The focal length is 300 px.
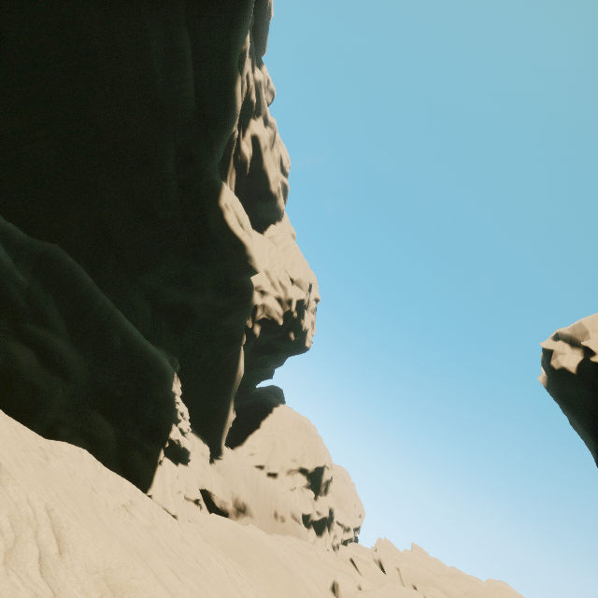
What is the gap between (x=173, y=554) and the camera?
4035 millimetres

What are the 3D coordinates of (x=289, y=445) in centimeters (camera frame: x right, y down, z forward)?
(-129, 1929, 3944)

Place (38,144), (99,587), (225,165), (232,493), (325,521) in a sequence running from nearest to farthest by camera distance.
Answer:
1. (99,587)
2. (38,144)
3. (232,493)
4. (225,165)
5. (325,521)

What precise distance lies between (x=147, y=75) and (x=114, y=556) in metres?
19.7

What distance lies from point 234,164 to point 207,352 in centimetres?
2472

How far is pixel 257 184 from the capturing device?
151ft

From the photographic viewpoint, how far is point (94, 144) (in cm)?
1482

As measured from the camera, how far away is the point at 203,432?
93.8 feet

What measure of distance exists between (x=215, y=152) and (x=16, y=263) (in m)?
18.3

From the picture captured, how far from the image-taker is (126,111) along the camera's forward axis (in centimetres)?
1541

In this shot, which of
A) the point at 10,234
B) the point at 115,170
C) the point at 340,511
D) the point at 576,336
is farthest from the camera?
the point at 340,511

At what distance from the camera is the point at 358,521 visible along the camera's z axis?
198 feet

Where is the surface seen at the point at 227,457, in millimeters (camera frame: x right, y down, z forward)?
(-6873, 15229, 28750)

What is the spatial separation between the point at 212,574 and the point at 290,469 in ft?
120

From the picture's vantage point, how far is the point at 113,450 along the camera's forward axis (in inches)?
523

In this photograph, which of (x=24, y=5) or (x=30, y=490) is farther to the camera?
(x=24, y=5)

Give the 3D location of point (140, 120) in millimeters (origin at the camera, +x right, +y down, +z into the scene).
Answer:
(-8396, -9486, 15852)

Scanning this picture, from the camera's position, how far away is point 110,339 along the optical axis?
14414mm

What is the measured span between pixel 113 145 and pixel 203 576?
1850cm

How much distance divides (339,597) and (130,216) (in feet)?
64.0

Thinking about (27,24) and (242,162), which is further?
(242,162)

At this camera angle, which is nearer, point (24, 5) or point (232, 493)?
point (24, 5)

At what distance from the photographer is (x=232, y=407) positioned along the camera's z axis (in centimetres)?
3238
